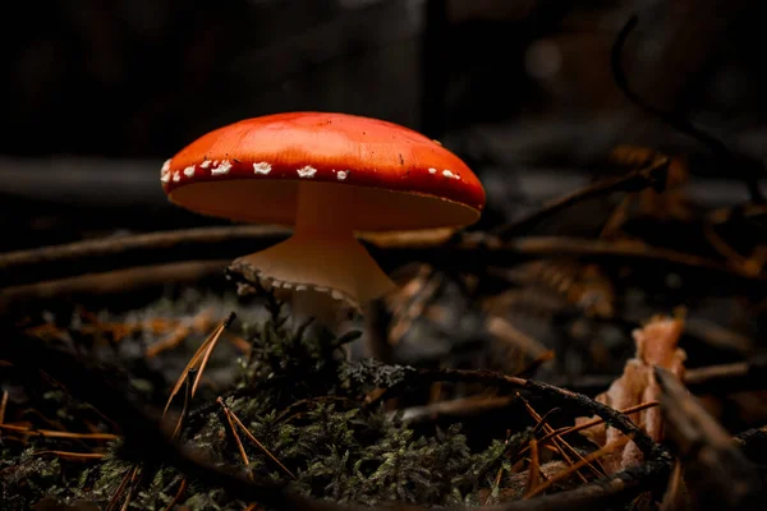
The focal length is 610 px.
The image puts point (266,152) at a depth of 16.8 centimeters.
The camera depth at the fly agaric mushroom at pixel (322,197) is 21.1 centimeters.
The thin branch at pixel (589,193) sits 23.6 centimeters from the camera.
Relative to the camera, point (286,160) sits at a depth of 16.7 centimeters.
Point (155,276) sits 29.6 centimeters from the camera.
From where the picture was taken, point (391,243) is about 28.1 centimeters away.
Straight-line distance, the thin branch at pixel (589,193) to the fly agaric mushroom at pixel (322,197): 10.4 centimeters.
